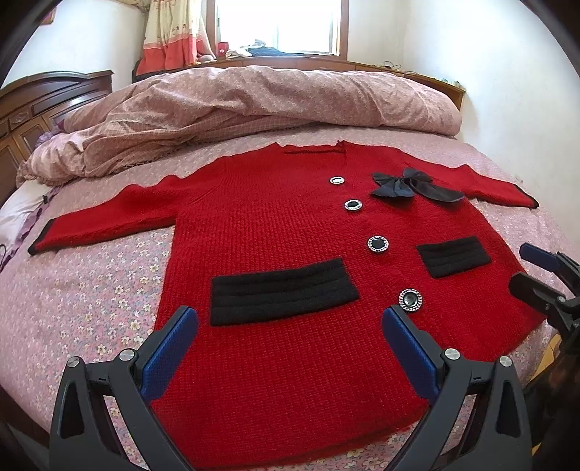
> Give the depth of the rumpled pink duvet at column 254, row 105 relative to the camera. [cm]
43.6 centimeters
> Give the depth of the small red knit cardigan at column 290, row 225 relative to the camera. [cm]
24.2 centimeters
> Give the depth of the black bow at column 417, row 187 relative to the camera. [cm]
31.3 centimeters
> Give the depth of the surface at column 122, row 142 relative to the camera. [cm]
38.4 centimeters
